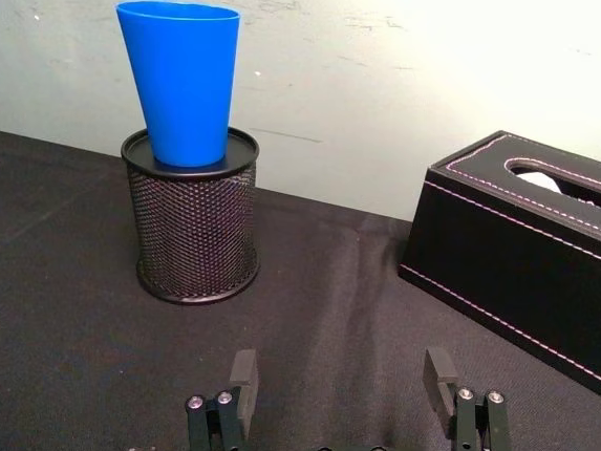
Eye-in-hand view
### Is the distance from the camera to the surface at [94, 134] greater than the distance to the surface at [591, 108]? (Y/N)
Y

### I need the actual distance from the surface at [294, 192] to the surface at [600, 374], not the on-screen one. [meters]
about 0.535 m

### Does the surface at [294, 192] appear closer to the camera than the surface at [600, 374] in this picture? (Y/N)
N

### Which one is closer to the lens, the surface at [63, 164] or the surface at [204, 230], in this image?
the surface at [204, 230]

